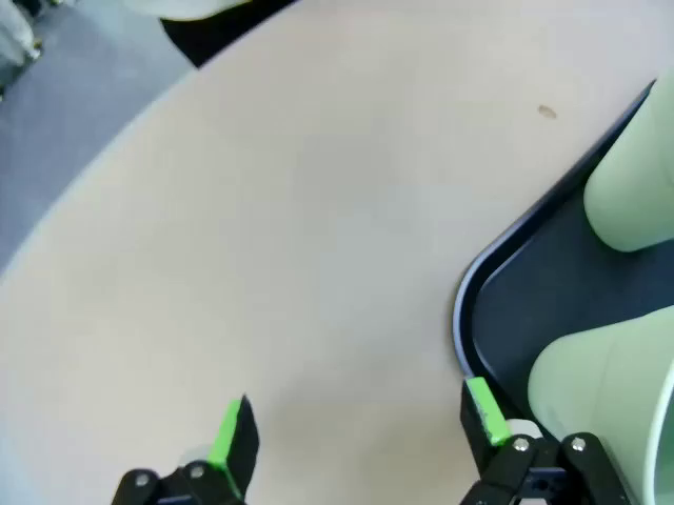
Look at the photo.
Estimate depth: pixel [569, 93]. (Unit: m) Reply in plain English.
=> Roughly 0.247 m from the viewpoint.
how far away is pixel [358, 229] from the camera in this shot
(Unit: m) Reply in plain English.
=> It's 0.256 m away.
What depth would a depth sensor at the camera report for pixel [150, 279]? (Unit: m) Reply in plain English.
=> Looks like 0.280 m.
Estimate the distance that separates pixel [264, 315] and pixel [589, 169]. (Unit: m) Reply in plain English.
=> The distance is about 0.254 m.
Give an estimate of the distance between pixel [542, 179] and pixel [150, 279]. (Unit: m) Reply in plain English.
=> Close to 0.304 m.
